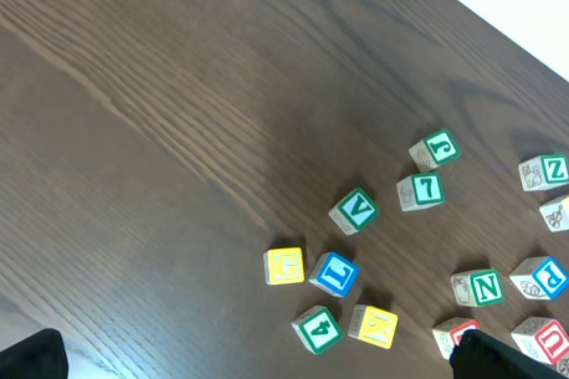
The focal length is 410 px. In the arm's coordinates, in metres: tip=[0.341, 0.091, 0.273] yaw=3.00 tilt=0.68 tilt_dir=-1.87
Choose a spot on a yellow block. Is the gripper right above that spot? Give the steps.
Yellow block: at (282, 259)
Where the gripper would land: (215, 311)
Offset right in the image ≈ 0.056 m
Offset up in the image ≈ 0.046 m
Image right, in the arm's axes = (cos(yaw), sin(yaw)) = (cos(3.00), sin(3.00)) = (-0.990, 0.141)
Image up, in the arm's axes = (-sin(yaw), cos(yaw)) = (-0.141, -0.990)
Move = offset right * image right + offset up * image up = 0.056 * (-0.990, 0.141) + 0.046 * (-0.141, -0.990) = (-0.062, -0.038) m
New position = tip + move = (0.341, 0.091) + (-0.062, -0.038) = (0.279, 0.053) m
Distance to move = sqrt((-0.062)^2 + (-0.038)^2) = 0.073 m
Lined up (within 0.02 m)? 0.073 >= 0.02, so no
